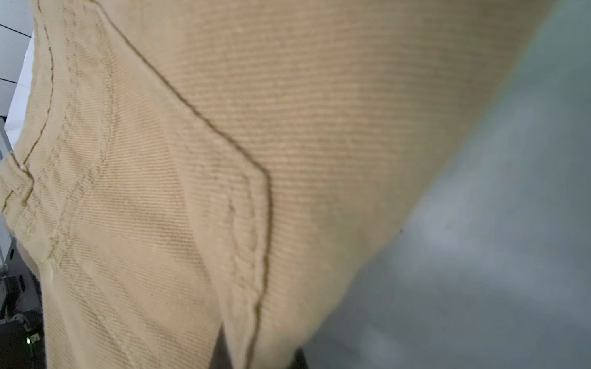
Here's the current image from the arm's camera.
Given the surface at (x=404, y=300) and the surface at (x=88, y=202), return the one farther from the camera.
=> My answer is the surface at (x=88, y=202).
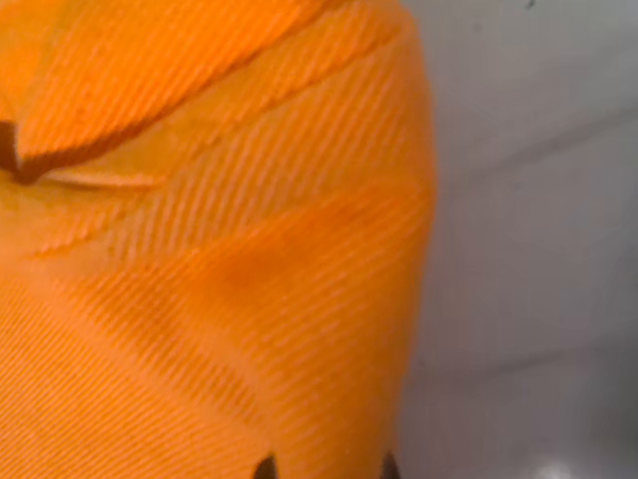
Given the surface at (x=243, y=51) and the surface at (x=201, y=446), return the one farther from the camera.
=> My answer is the surface at (x=201, y=446).
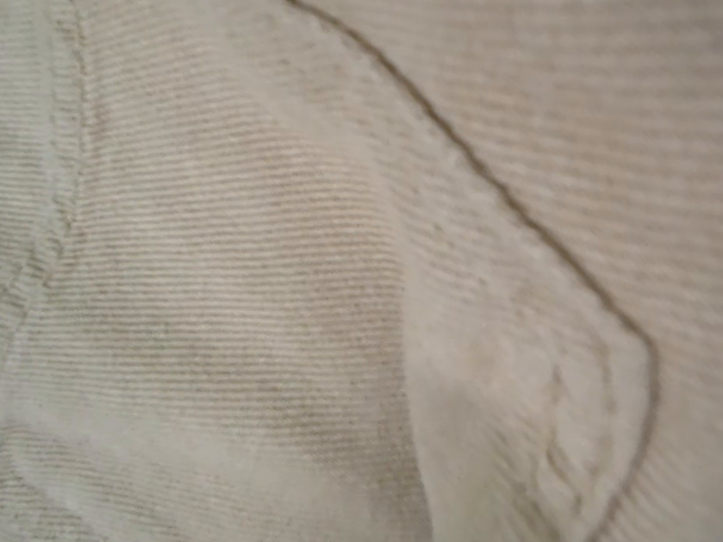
Given the surface at (x=414, y=390) and the surface at (x=34, y=400), return the one farther from the camera.
=> My answer is the surface at (x=34, y=400).
